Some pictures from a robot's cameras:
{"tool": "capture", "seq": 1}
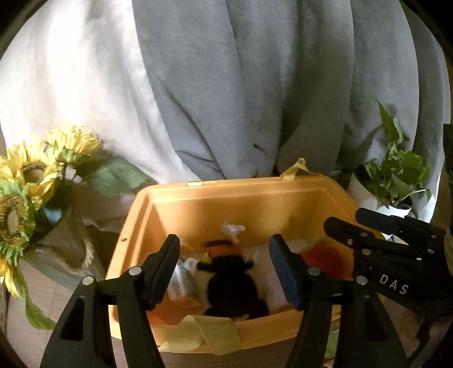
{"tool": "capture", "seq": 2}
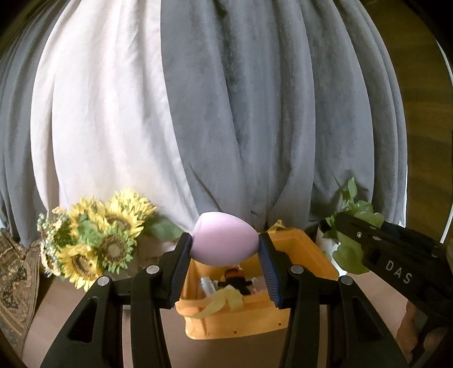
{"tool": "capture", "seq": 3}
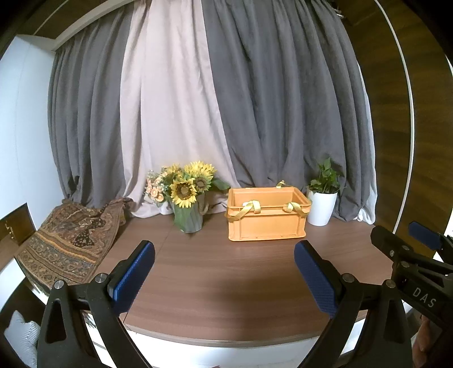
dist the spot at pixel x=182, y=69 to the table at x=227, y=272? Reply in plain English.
Looks like 775 millimeters.
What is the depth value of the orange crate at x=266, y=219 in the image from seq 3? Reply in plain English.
Close to 581 millimeters.
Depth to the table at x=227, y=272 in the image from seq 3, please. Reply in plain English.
The camera is 474 millimeters from the table at x=227, y=272 in the image from seq 3.
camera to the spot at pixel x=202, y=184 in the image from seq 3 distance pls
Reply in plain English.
Roughly 585 millimeters from the viewpoint.
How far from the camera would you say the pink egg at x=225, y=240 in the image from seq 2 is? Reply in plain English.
It's about 106 millimeters away.
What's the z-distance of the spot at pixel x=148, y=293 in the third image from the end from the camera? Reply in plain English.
The camera is 64 millimeters from the spot at pixel x=148, y=293 in the third image from the end.
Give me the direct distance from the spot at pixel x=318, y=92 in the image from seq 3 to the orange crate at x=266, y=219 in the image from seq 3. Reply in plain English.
About 580 millimeters apart.
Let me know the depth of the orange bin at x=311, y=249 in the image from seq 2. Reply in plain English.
332 millimeters from the camera.
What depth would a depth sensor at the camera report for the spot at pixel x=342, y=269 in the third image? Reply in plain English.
I'd say 409 millimeters.
